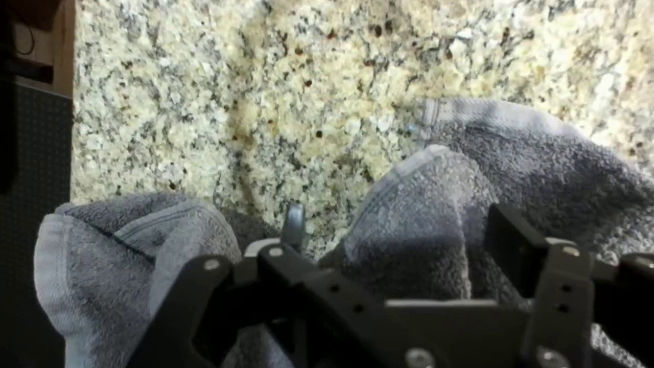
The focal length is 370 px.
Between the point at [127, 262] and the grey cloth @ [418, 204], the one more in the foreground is the grey cloth @ [418, 204].
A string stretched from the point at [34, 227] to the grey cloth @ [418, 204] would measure 1.598m.
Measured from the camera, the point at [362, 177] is 0.256m away.
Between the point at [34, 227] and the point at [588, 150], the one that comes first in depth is the point at [588, 150].
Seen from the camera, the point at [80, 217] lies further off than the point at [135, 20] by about 0.039m.
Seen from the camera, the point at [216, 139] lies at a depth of 0.260m.
